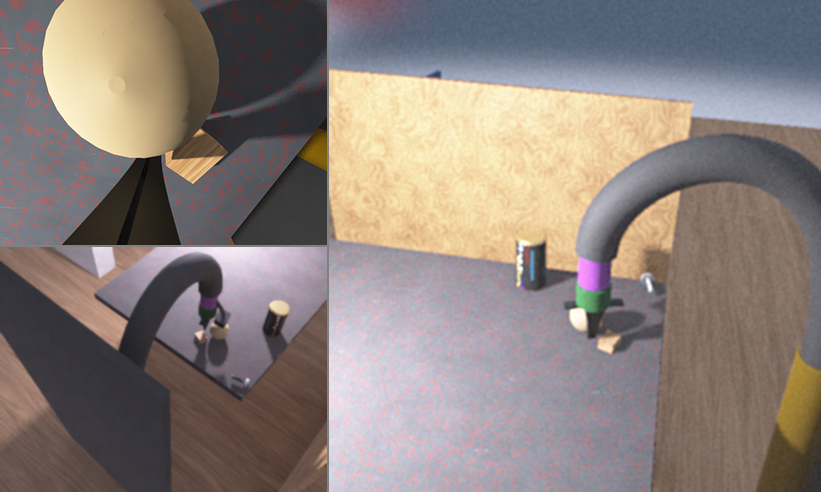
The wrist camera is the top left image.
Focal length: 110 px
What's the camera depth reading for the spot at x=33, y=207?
roughly 12.4 centimeters
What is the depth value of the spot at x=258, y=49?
roughly 8.0 centimeters
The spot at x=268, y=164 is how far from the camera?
roughly 11.0 centimeters
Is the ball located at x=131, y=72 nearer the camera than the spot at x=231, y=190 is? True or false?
true
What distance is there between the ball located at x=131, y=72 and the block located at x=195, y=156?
roughly 7.9 centimeters
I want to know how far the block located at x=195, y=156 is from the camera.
roughly 8.6 centimeters
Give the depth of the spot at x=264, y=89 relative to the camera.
roughly 8.9 centimeters
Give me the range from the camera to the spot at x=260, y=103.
roughly 9.2 centimeters
